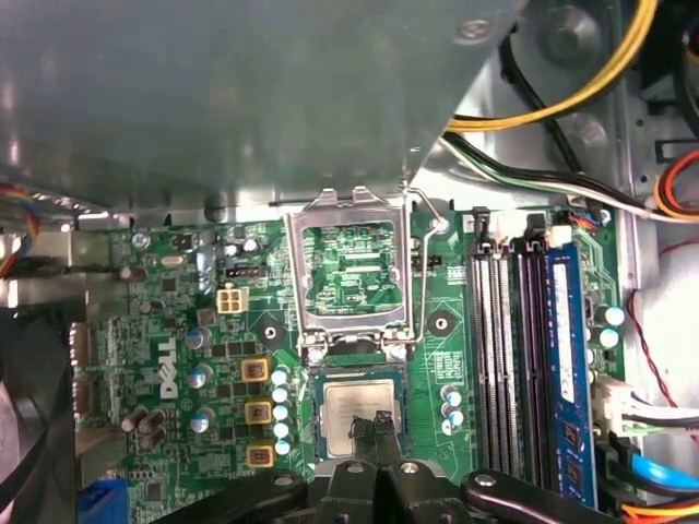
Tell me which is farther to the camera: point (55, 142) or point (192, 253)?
point (192, 253)

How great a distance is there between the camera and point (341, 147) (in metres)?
0.121

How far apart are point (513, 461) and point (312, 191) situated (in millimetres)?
146

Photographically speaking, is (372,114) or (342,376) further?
(342,376)

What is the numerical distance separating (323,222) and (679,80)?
0.128 meters

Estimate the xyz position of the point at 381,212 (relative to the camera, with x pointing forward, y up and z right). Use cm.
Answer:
(16.9, 2.1, 1.2)

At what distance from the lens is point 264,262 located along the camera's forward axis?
7.58 inches

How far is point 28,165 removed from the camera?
122 millimetres

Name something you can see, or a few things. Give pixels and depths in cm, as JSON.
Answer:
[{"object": "blue memory stick", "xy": [569, 371], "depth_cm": 16.7}, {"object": "motherboard", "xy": [185, 318], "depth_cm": 19.3}]

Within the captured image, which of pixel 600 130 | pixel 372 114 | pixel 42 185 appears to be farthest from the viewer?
pixel 600 130

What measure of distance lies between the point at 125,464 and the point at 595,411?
206 millimetres

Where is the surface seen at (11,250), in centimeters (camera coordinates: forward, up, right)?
(16.0, 0.6, -12.7)

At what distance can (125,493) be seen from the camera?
0.617 ft

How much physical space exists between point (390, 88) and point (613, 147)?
169mm

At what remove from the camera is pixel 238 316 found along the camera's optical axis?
0.631 ft

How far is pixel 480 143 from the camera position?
0.666 ft

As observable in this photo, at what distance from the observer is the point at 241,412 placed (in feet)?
0.628

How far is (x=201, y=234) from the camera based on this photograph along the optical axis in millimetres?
191
